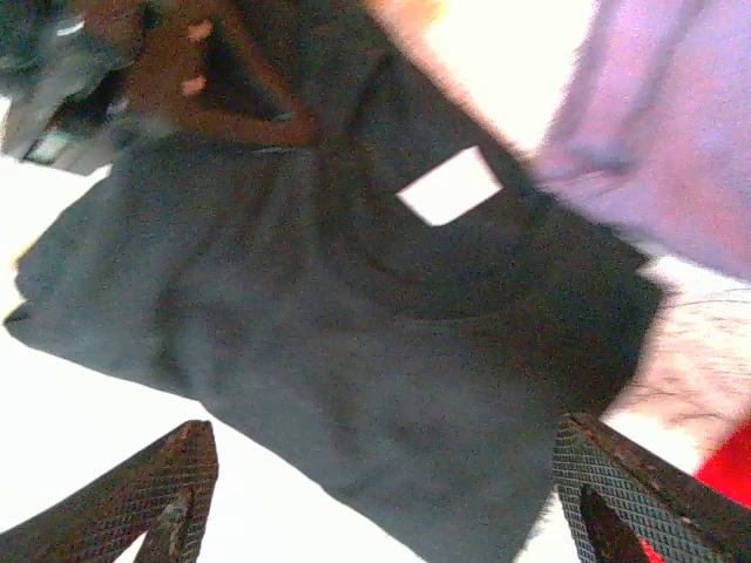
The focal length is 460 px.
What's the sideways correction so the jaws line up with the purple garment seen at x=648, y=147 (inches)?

Right by 6.1 inches.

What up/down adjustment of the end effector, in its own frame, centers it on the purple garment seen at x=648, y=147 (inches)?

Up by 1.0 inches.

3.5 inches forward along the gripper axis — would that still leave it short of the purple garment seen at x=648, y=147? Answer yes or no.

Yes.

